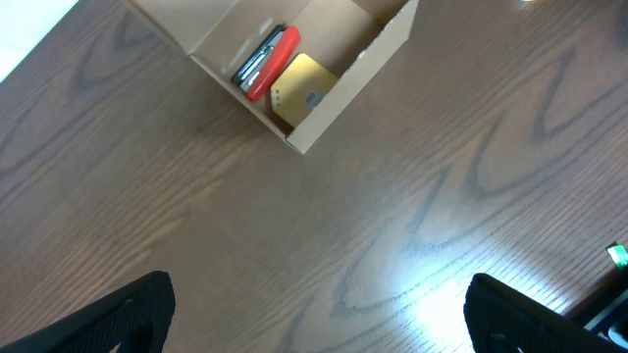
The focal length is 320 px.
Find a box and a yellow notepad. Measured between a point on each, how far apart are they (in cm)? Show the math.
Box: at (354, 30), depth ≈ 39.8 cm
Yellow notepad: at (306, 81), depth ≈ 39.1 cm
Difference in the image plane ≈ 9.0 cm
Depth difference = 39.8 − 39.1 = 0.7 cm
Distance = √(difference in the image plane² + depth difference²) = √(9.0² + 0.7²) = 9.0 cm
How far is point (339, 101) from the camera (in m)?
0.338
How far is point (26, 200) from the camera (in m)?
0.451
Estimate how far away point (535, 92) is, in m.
0.362
